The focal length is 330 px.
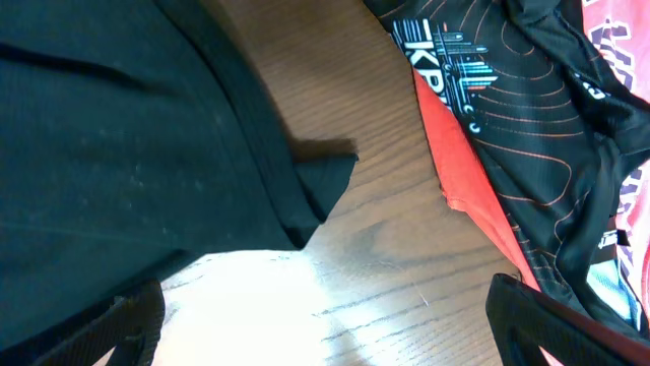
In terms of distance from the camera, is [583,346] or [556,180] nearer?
[583,346]

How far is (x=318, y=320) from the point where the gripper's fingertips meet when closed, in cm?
16.9

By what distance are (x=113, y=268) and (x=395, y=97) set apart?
231mm

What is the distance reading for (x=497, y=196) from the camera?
22.7 centimetres

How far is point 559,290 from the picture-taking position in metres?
0.24

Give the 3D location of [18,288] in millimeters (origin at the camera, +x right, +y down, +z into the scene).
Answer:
(-206, 73, 222)

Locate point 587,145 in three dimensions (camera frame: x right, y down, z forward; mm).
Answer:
(167, -22, 205)

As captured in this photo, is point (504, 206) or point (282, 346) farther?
point (282, 346)

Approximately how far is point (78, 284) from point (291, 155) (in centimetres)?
17.4

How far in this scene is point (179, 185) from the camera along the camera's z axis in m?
0.22

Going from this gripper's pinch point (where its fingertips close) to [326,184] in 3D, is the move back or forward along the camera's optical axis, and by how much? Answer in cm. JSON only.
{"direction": "forward", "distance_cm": 13.7}

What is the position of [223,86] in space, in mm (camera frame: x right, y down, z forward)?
(-64, -62, 216)

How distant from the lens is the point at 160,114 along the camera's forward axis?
214 mm

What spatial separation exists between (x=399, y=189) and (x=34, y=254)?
255 mm

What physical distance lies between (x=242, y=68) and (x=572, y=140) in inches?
8.37

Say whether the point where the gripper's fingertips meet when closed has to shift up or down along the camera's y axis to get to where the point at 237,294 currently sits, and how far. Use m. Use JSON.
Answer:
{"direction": "down", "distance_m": 0.047}

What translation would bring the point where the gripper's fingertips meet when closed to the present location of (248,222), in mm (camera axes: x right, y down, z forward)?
(-51, -7, 134)

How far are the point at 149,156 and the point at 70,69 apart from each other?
0.229 feet

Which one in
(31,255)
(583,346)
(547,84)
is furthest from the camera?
(31,255)

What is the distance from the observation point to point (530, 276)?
0.800 feet

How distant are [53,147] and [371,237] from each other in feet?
0.73

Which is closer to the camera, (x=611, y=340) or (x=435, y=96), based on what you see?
(x=611, y=340)

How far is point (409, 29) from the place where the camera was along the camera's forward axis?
0.669 ft

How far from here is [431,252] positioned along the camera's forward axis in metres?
0.25

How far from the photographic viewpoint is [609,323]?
0.779 feet

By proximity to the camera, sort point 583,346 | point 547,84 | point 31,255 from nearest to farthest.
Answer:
point 583,346
point 547,84
point 31,255

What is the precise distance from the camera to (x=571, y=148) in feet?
0.66
